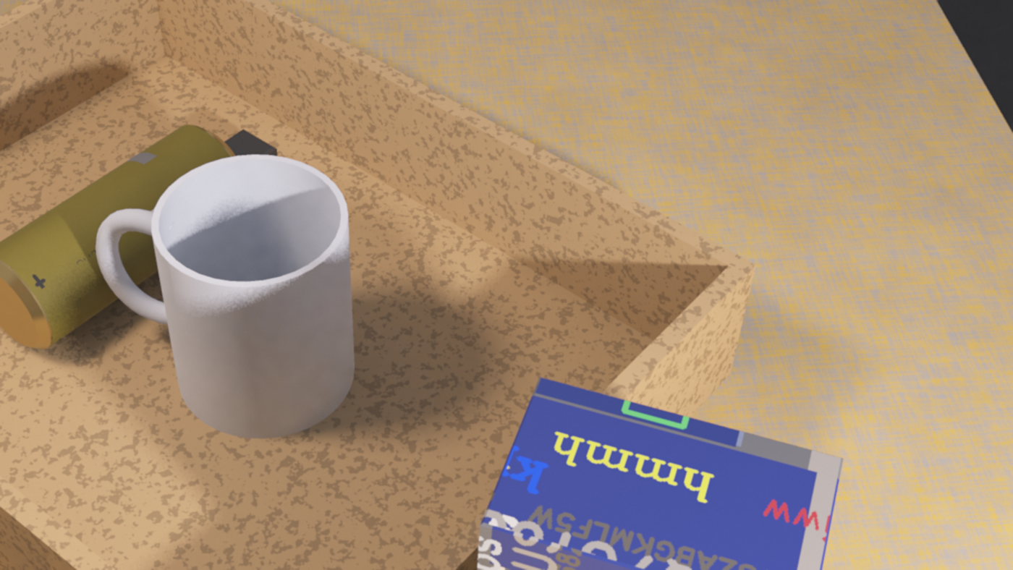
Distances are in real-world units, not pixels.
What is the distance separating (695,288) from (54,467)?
30.1 cm

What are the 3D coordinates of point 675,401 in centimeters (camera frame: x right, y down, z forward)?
(7.6, 5.3, 65.8)

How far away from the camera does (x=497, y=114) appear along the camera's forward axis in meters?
0.84

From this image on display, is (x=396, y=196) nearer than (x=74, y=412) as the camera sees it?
No

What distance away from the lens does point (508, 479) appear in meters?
0.45

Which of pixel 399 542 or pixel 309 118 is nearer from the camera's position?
pixel 399 542

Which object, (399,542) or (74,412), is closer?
(399,542)

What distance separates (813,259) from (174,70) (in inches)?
15.08

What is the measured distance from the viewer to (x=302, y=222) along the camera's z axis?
67.2cm

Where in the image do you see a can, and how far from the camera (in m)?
(65, 237), 0.676 m

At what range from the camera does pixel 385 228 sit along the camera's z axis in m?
0.77

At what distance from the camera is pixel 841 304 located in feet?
2.45

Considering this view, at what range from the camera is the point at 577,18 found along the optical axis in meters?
0.91

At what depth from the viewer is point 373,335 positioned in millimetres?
712

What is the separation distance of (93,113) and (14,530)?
0.33 m

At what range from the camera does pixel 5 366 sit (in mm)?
688

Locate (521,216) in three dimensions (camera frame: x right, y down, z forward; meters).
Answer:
(0.007, -0.034, 0.731)

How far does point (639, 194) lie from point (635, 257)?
0.11m
